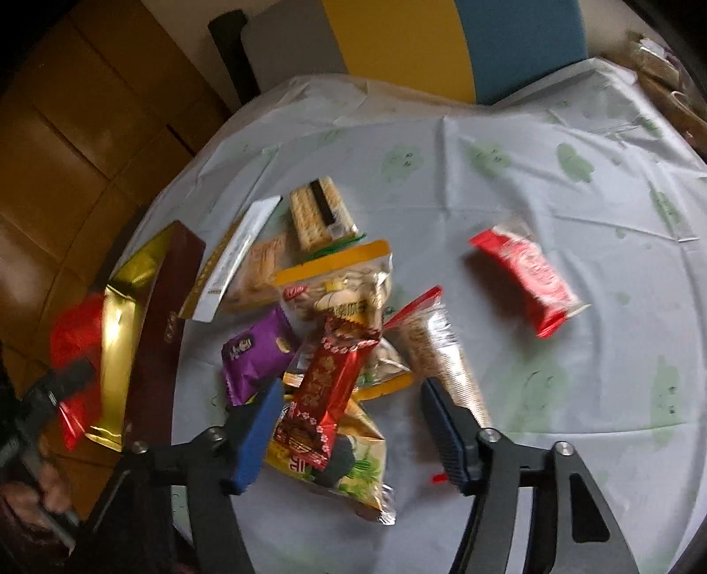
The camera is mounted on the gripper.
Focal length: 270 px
the separate red snack pack depth estimate (cm): 14
the point at x=170, y=164 range from camera (cm): 93
the point at x=468, y=380 depth (cm): 13
